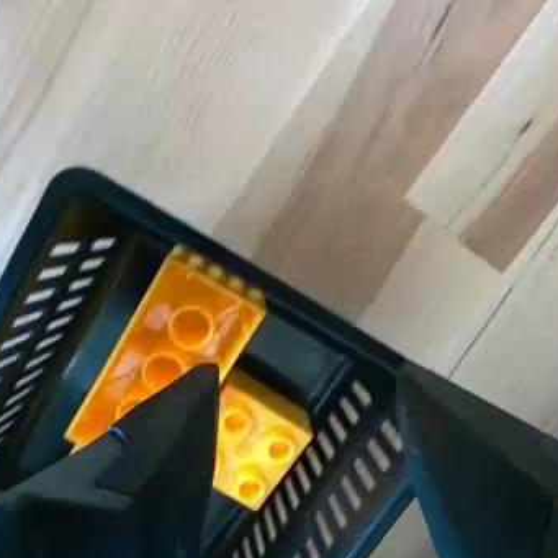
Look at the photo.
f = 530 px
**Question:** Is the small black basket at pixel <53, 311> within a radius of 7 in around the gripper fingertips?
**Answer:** Yes

